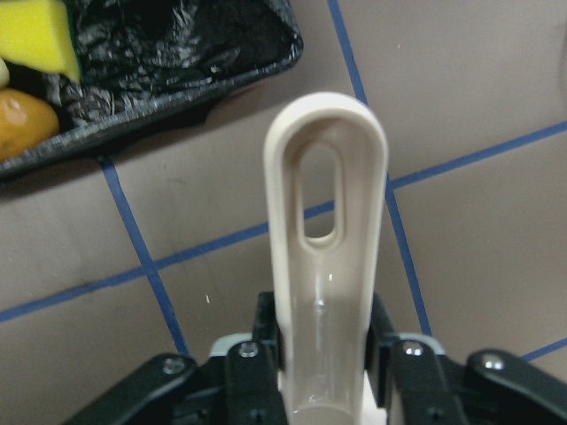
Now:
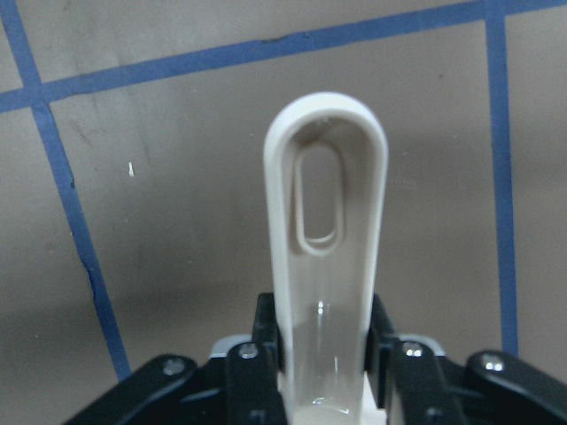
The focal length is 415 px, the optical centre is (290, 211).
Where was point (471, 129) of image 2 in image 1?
[388, 246]
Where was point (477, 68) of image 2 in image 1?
[385, 215]
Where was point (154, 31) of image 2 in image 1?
[215, 225]
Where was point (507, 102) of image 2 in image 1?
[403, 229]
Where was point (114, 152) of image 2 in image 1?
[197, 292]
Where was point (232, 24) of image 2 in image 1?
[257, 215]
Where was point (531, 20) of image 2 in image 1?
[406, 189]
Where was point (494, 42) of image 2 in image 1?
[391, 202]
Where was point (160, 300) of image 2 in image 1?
hidden
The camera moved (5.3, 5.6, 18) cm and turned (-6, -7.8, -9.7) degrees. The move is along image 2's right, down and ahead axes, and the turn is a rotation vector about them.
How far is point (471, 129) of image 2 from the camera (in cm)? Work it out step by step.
Same point in image 1: (388, 246)
Lens distortion: small
With the camera's turn undone = (388, 246) rotated by (6, 7.8, 9.7) degrees = (445, 225)
Shift in y = 225 - 129 = 96 px
Pixels from centre = 225 - 211 = 14 px
Depth = (focal length * move down - pixels from centre * move ahead) / shift = (415 * 5.6 - 14 * 18) / 96 = (2324 - 252) / 96 = 2072 / 96 = 21.6 cm
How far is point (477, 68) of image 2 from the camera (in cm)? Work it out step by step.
Same point in image 1: (385, 215)
Lens distortion: small
With the camera's turn undone = (385, 215) rotated by (6, 7.8, 9.7) degrees = (448, 192)
Shift in y = 192 - 68 = 124 px
Pixels from centre = 192 - 211 = -19 px
Depth = (focal length * move down - pixels from centre * move ahead) / shift = (415 * 5.6 - (-19) * 18) / 124 = (2324 - (-342)) / 124 = 2666 / 124 = 21.5 cm
